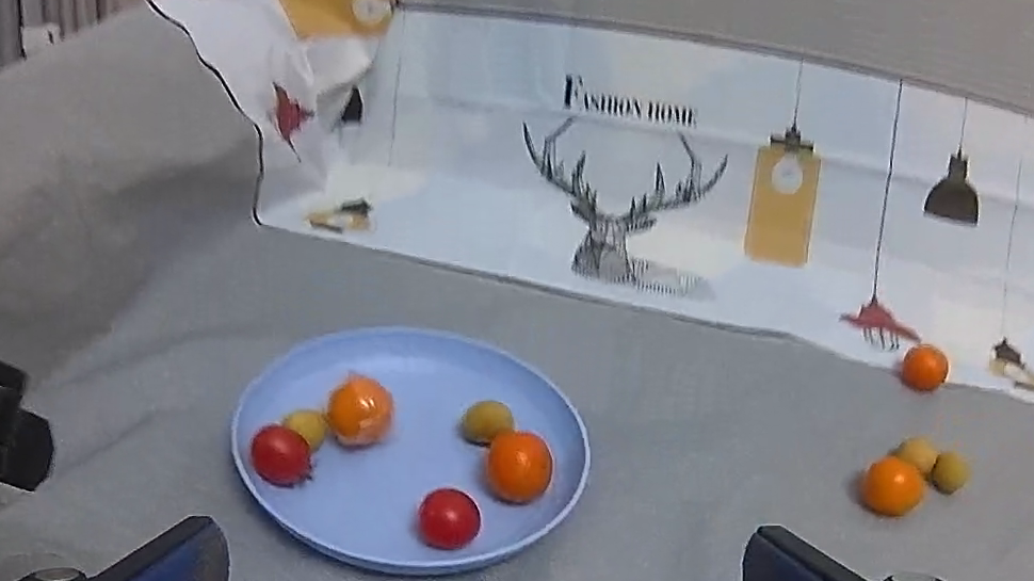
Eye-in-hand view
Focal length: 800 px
**Which half of the photo would you search to find the part of the blue plate at pixel (355, 511), left or right? Return JSON.**
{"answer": "left"}

**For the blue plate at pixel (355, 511) to come late in a sideways sweep across the picture, which side should the sweep start on, right or left? Return JSON.**
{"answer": "right"}

